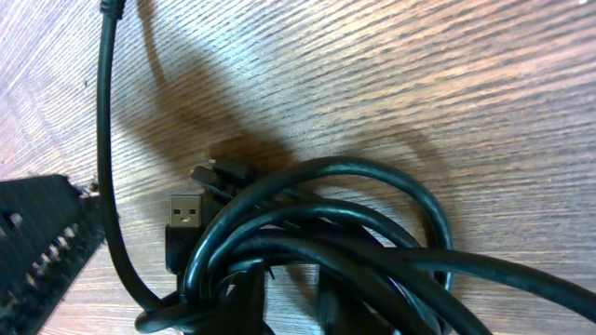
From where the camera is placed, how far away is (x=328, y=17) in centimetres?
10.5

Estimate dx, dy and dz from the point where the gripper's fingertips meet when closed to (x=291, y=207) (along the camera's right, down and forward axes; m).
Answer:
(-0.001, -0.021, 0.005)

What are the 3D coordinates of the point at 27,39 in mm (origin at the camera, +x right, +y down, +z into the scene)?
(-171, -81, 192)

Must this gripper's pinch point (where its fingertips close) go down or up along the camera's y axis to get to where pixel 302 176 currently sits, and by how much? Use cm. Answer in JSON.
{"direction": "up", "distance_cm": 3.2}

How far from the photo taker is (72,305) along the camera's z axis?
290 mm

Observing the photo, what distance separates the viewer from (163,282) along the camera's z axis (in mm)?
203

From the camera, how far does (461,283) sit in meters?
0.111

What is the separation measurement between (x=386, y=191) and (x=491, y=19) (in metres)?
0.062

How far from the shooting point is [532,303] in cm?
10.2

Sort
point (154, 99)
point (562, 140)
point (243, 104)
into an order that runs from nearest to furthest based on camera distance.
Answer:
point (562, 140), point (243, 104), point (154, 99)

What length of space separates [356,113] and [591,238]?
0.080m

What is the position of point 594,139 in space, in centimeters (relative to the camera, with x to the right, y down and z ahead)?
(8.2, -0.8, 8.2)

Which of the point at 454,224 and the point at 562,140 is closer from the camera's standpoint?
the point at 562,140

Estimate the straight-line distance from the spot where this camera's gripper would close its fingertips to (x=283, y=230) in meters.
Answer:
0.015

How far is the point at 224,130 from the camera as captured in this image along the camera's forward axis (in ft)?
0.460

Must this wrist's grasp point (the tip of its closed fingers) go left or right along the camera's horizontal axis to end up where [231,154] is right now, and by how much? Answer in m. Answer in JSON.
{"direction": "left", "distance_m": 0.030}

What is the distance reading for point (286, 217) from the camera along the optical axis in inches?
3.90

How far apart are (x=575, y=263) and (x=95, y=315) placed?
1.114 ft

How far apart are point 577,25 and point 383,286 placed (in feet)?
0.274

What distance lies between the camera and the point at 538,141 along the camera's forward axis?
0.088m

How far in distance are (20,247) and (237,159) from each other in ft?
0.287

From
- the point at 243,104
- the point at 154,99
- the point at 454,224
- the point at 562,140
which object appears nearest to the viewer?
the point at 562,140

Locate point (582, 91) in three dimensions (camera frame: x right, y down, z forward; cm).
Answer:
(7.7, -2.0, 8.1)

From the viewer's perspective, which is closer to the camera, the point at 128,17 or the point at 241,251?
the point at 241,251

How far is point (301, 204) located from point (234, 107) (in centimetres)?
5.9

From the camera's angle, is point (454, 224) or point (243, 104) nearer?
point (454, 224)

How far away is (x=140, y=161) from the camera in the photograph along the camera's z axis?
176 mm
